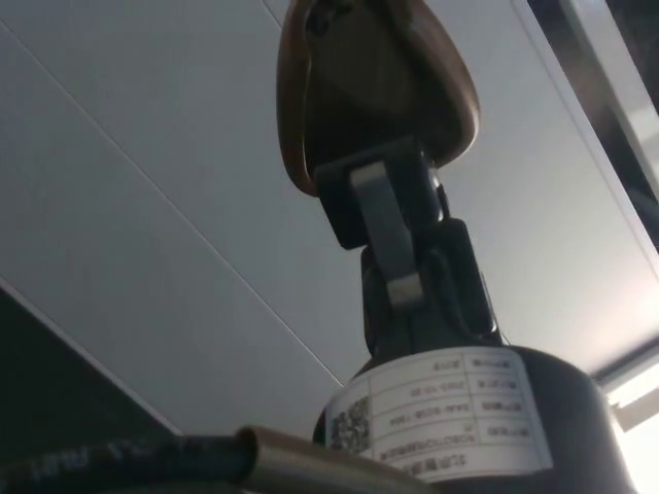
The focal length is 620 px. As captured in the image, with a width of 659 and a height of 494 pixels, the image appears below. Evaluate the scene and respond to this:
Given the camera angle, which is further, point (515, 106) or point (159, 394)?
point (159, 394)

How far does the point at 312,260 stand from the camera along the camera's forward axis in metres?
1.516

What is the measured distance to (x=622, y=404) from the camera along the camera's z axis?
185.4 centimetres

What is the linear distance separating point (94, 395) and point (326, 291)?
2.036 feet

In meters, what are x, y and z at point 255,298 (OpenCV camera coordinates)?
(-0.189, 0.102, 1.556)

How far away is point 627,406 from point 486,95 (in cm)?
105.4

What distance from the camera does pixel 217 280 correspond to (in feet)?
4.984

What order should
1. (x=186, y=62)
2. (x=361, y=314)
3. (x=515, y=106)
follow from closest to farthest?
1. (x=186, y=62)
2. (x=515, y=106)
3. (x=361, y=314)

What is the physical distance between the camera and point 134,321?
153.2 cm

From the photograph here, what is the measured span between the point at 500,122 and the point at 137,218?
0.857 metres

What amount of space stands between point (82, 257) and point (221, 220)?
32.7cm

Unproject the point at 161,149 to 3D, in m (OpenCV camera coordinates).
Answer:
(-0.368, -0.234, 1.357)

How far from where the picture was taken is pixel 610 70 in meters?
1.881

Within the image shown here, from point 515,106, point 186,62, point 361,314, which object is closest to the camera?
point 186,62

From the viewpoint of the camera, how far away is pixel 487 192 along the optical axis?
1509 millimetres

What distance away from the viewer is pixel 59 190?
137.2 cm

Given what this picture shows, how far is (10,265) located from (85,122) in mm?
378

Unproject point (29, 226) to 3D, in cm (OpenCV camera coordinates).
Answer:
(-66.6, -6.8, 139.2)

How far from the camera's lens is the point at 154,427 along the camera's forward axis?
65.17 inches

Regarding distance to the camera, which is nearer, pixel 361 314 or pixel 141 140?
pixel 141 140

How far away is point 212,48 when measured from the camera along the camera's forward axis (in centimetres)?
126.6

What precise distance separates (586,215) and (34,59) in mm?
1305

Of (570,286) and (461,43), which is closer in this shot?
(461,43)
